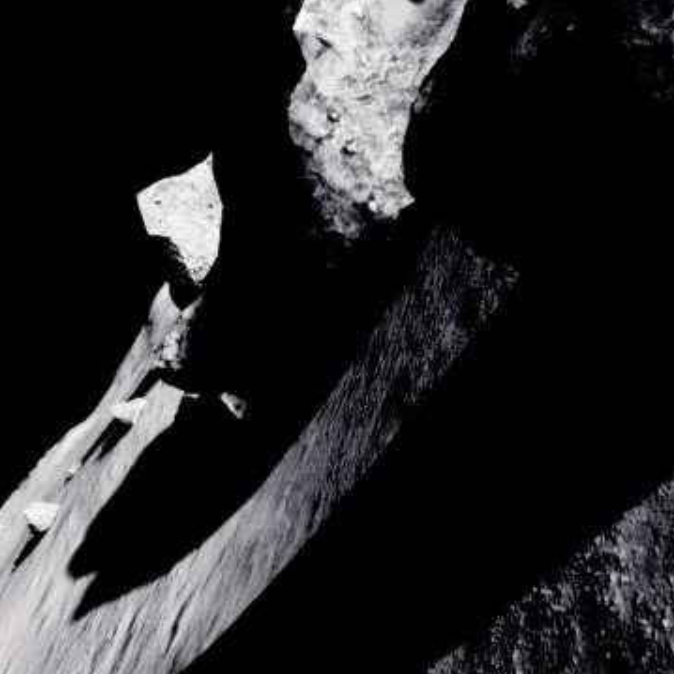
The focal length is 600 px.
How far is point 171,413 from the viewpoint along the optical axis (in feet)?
115

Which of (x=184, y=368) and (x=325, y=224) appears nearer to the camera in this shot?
(x=325, y=224)

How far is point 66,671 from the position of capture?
23344 mm

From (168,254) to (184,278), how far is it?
1.56 metres

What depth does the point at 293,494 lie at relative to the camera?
15.3m

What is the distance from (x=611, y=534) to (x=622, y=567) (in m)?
0.34

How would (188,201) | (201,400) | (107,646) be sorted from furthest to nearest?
1. (188,201)
2. (201,400)
3. (107,646)

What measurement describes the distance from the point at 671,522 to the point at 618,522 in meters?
0.51

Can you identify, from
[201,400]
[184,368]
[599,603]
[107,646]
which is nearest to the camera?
[599,603]

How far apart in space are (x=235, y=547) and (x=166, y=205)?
75.5 feet

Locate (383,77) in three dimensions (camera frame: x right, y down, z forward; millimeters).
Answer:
(1169, -5883, 14969)

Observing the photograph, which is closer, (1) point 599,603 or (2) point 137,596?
(1) point 599,603

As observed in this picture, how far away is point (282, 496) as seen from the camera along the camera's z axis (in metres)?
16.2

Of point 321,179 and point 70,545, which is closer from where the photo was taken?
point 321,179

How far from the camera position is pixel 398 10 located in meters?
15.1

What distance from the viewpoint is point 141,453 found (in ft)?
113

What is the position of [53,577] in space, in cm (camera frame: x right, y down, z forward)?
(-1540, 1331, 3262)

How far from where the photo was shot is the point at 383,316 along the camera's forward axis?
16482 mm

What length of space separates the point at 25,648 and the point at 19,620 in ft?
11.1

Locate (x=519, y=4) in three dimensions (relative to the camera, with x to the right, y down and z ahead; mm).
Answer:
(1392, -2447, 4819)

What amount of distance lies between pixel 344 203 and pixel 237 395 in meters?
6.73

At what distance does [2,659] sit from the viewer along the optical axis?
30.4m

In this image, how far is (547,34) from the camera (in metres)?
4.50
